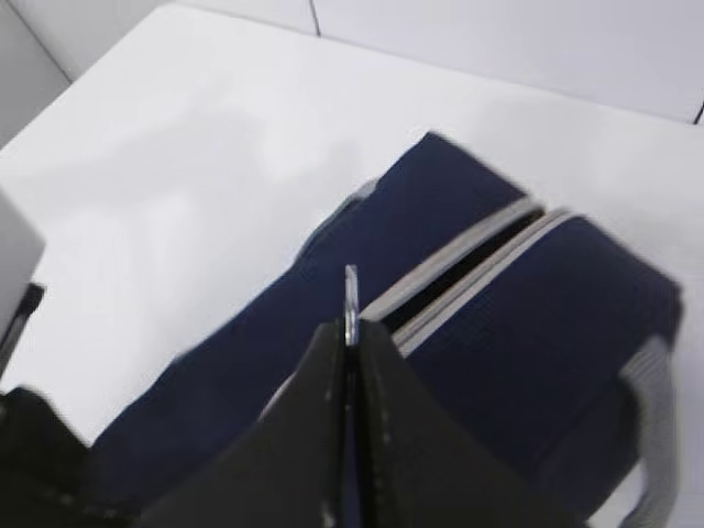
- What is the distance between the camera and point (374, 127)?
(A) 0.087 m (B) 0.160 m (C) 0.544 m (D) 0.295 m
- (C) 0.544 m
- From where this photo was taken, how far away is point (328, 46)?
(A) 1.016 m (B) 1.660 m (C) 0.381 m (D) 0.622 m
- (D) 0.622 m
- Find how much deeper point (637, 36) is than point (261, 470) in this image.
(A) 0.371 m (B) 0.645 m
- (A) 0.371 m
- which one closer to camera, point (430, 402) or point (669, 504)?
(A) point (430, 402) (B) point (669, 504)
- (A) point (430, 402)
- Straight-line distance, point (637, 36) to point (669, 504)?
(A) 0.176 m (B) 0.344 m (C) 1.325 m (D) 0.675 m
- (B) 0.344 m
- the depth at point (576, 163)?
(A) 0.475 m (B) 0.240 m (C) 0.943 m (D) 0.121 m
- (A) 0.475 m
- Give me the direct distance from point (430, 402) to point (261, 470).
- 0.030 m
